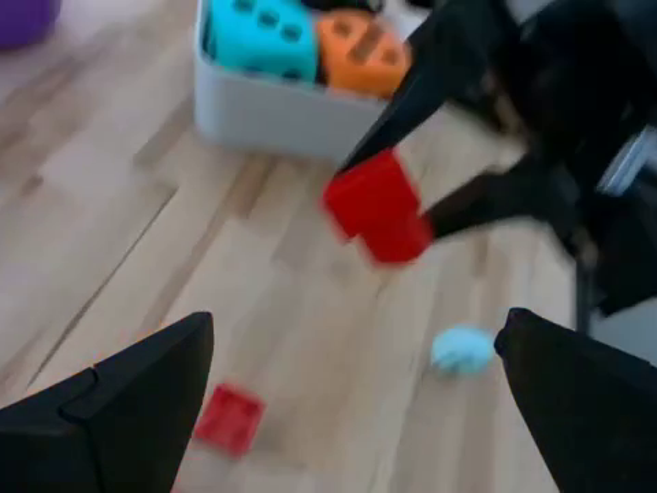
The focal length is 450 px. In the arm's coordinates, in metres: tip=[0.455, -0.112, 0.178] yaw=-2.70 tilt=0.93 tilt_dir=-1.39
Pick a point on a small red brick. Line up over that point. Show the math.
Small red brick: pixel (229, 414)
Spot straight below the gripper: (236, 432)
Gap right in the image ≈ -0.004 m
Gap up in the image ≈ 0.010 m
Image right, in the arm's axes = (cos(yaw), sin(yaw)) = (cos(-2.70), sin(-2.70)) = (-0.904, -0.427)
Image up, in the arm's axes = (-sin(yaw), cos(yaw)) = (0.427, -0.904)
Move = gap right * image right + gap up * image up = -0.004 * (-0.904, -0.427) + 0.010 * (0.427, -0.904) = (0.008, -0.007) m
New position = tip + move = (0.455, -0.112) + (0.008, -0.007) = (0.463, -0.119) m
Length of the move = sqrt(0.008^2 + (-0.007)^2) = 0.011 m
Already lined up (within 0.02 m)? 0.011 < 0.02, so yes
